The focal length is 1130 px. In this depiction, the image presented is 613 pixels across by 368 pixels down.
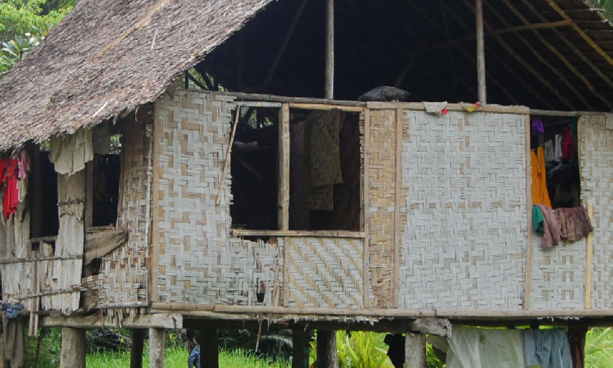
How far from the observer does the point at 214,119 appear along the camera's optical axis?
367 inches

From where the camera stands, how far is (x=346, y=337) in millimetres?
15549

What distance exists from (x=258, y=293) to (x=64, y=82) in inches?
126

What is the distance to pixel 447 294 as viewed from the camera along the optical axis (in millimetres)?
9860

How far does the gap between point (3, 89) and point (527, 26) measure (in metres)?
6.21

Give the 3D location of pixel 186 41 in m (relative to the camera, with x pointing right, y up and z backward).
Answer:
(-1.00, 1.19, -9.39)

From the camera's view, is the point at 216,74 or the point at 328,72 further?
the point at 216,74

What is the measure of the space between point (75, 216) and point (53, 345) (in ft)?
31.2

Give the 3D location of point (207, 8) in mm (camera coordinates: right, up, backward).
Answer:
(-885, 1577, -10137)

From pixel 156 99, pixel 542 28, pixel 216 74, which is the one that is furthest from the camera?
pixel 216 74

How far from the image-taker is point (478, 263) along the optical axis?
9996mm

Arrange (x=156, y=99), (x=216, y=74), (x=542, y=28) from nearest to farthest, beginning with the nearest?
1. (x=156, y=99)
2. (x=542, y=28)
3. (x=216, y=74)

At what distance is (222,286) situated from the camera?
9.17 metres

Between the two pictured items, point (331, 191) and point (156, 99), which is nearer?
point (156, 99)

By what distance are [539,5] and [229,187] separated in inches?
135

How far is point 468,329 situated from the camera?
1042 centimetres

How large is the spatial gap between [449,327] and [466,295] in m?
0.37

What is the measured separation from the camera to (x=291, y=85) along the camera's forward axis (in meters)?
13.1

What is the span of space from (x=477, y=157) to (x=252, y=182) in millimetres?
3416

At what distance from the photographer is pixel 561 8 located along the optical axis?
34.1 ft

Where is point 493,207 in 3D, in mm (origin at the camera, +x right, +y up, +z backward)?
(1617, -201, -10079)

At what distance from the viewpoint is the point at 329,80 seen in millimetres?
9569
